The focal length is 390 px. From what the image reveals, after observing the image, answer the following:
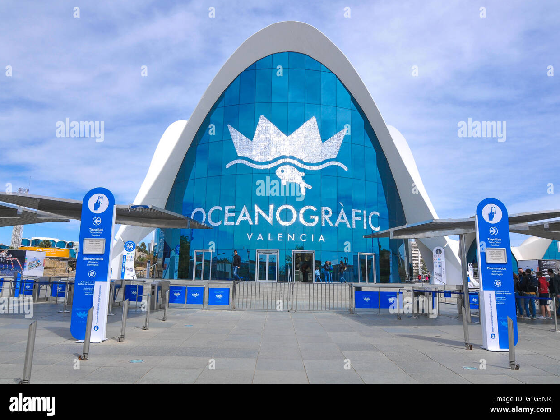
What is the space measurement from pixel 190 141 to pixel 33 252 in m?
14.3

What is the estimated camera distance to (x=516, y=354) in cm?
840

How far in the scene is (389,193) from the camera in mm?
32432

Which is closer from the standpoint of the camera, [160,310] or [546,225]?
[546,225]

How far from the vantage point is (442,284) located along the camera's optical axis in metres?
25.2

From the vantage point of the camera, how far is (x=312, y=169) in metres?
29.9

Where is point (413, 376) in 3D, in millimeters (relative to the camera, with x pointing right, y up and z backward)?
(2157, -2697, -6331)

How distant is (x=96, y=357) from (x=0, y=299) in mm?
14258

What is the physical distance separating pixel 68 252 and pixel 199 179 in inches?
1437

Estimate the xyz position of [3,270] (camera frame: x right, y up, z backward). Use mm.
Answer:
(-21278, -4681, -30076)

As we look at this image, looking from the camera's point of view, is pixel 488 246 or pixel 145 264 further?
pixel 145 264

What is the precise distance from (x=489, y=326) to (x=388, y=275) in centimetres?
2184

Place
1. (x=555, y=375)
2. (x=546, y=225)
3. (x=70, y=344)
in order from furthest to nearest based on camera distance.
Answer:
(x=546, y=225) > (x=70, y=344) > (x=555, y=375)

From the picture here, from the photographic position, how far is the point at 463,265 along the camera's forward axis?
12208mm

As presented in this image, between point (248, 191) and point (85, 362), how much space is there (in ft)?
75.4

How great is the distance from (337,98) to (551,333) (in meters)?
24.2

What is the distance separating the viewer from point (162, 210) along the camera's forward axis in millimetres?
11947

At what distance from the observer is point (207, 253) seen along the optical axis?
96.3 ft

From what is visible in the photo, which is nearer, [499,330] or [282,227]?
[499,330]

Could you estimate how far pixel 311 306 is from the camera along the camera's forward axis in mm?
18312

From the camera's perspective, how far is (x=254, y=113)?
30984 millimetres

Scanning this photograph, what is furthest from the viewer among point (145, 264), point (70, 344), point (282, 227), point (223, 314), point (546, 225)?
point (145, 264)
